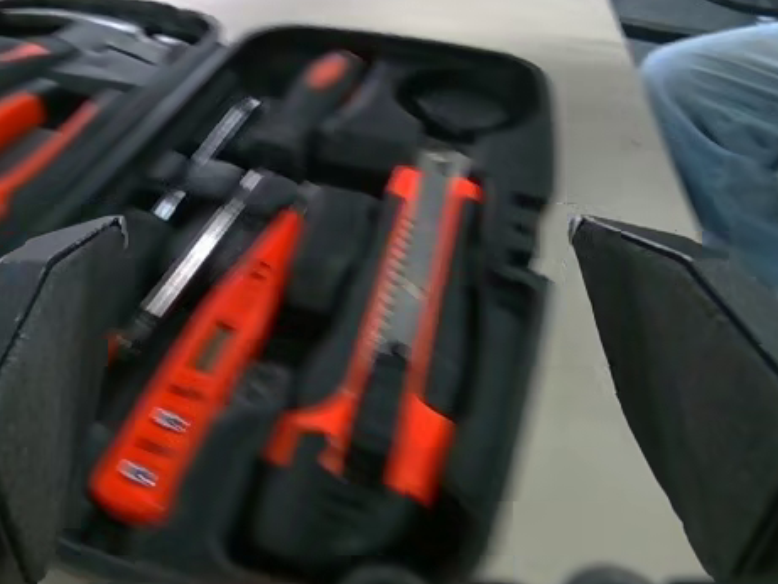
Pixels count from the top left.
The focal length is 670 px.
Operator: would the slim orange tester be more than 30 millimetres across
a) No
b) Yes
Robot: a
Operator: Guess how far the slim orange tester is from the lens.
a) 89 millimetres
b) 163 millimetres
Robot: b
